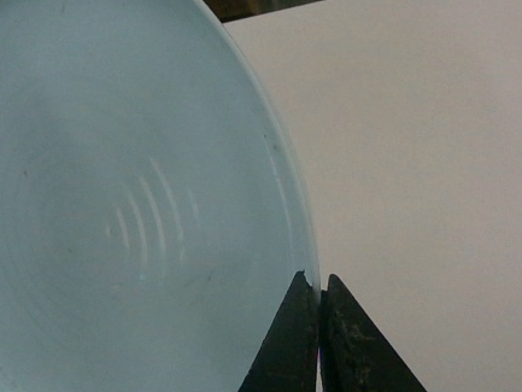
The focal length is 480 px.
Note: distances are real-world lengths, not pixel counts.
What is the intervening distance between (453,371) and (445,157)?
6.66 inches

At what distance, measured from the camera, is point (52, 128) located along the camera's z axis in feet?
0.475

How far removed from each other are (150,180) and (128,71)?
0.096 ft

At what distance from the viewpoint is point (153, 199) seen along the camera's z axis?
13.2 cm

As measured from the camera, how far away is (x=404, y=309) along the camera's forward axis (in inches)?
12.33

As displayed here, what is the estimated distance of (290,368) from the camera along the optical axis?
0.072 metres

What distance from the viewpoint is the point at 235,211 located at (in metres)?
0.120

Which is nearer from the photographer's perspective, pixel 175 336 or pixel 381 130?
pixel 175 336

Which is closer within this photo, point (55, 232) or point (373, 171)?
point (55, 232)

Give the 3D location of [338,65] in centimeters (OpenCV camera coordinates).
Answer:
(7.8, -13.2, 48.3)

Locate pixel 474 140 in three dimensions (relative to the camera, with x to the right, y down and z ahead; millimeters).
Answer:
(172, -45, 384)

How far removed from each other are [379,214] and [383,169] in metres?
0.044

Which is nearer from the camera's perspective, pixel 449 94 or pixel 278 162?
pixel 278 162

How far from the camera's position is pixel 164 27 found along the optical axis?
0.113 metres

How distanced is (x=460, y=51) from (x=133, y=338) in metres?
0.422

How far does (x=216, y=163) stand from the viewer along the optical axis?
11.9 cm

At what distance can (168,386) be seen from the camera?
14.3 centimetres
